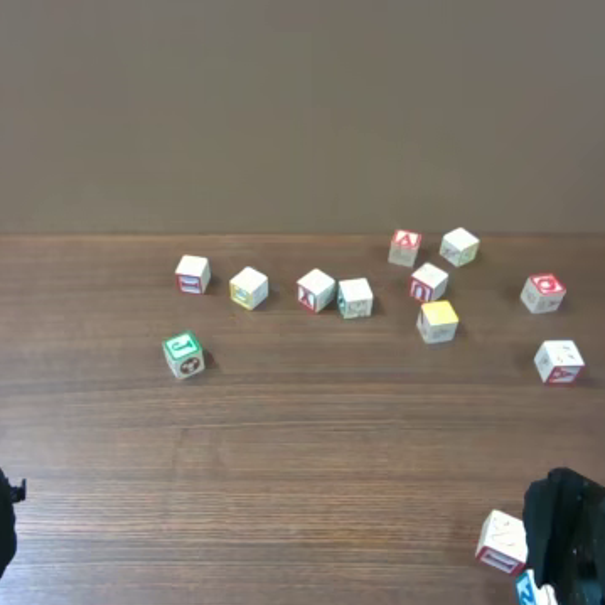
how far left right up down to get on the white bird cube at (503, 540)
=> right 16 cm, down 26 cm
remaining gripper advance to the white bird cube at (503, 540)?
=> 21 cm
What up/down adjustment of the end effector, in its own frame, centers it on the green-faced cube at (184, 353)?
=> down 20 cm
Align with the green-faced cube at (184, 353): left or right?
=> left
